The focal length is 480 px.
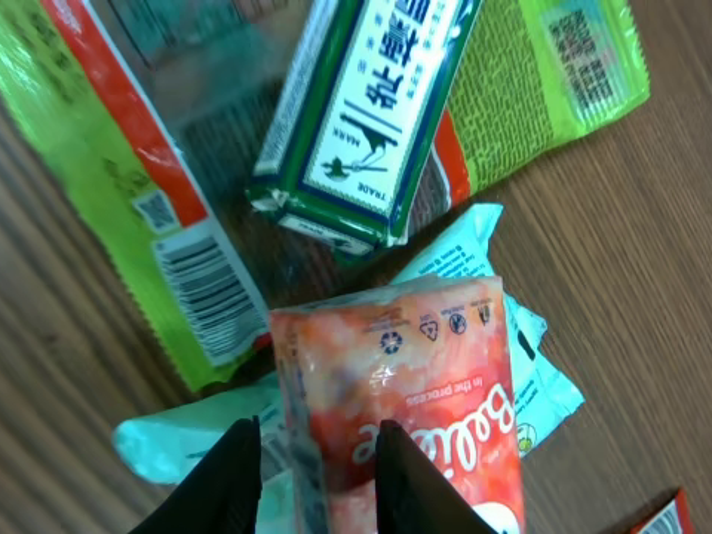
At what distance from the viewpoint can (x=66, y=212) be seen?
5.00 inches

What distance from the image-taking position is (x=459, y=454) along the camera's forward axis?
10.3cm

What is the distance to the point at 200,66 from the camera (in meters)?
0.111

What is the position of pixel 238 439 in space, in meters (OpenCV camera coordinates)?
(-0.020, 0.029, 0.080)

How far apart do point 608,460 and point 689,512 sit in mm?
56

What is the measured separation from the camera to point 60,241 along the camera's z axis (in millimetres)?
127

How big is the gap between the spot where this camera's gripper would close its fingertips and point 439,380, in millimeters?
28

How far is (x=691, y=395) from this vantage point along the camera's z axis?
8.76 inches

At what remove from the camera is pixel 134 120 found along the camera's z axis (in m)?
0.108

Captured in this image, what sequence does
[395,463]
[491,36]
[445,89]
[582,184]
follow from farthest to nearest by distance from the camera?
[582,184], [491,36], [445,89], [395,463]

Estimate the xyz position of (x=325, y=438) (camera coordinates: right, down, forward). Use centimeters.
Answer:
(-0.6, 3.3, 9.1)

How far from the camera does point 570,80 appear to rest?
168 mm

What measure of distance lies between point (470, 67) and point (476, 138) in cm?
2.0

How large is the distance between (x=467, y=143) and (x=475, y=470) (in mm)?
92

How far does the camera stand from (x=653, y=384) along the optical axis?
0.213 meters

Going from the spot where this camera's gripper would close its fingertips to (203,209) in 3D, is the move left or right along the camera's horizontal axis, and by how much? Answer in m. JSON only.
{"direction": "left", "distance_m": 0.030}

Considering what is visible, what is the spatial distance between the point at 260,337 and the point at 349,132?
2.37 inches

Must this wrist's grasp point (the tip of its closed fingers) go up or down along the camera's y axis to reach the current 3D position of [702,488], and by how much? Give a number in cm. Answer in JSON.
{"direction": "down", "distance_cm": 6.5}

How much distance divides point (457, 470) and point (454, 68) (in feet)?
0.303

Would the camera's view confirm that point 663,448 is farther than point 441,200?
Yes

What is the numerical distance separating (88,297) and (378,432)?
91 mm

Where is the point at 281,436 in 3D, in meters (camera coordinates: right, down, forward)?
(-0.018, 0.041, 0.116)

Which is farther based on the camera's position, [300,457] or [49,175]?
[49,175]

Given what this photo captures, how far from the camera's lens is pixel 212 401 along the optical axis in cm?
12.6

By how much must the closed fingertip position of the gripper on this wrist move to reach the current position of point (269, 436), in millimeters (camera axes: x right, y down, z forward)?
(-13, 7, 21)

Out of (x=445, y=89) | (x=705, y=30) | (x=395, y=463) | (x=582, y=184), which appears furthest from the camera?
(x=705, y=30)
